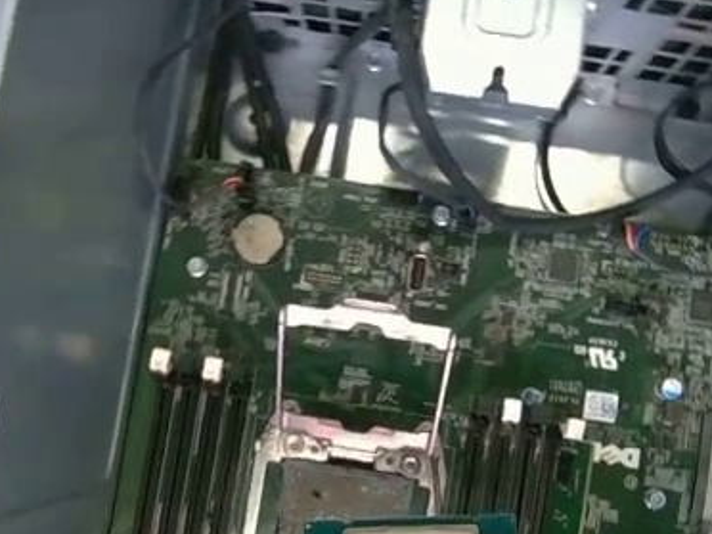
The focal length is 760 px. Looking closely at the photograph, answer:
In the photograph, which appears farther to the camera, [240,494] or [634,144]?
[634,144]

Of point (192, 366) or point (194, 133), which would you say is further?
point (194, 133)

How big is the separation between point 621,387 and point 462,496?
0.077m

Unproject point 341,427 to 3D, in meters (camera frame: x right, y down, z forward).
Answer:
(-0.005, 0.063, 0.292)

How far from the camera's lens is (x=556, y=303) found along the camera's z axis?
11.93 inches

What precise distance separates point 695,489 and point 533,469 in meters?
0.064

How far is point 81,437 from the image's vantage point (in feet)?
0.862

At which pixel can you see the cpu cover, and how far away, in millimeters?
(360, 318), 260 millimeters

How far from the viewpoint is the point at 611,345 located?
0.299 metres

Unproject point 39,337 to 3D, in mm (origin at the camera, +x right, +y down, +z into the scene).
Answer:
(-93, 21, 224)

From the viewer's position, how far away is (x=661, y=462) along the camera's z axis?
291 millimetres

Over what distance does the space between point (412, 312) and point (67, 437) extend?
0.136 metres

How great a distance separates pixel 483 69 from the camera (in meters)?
0.234

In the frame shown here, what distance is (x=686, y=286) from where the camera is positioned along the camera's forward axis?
0.990 feet

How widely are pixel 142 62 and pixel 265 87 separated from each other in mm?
64

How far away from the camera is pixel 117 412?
295mm

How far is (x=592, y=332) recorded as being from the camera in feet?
0.985

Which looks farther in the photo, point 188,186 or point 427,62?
point 188,186
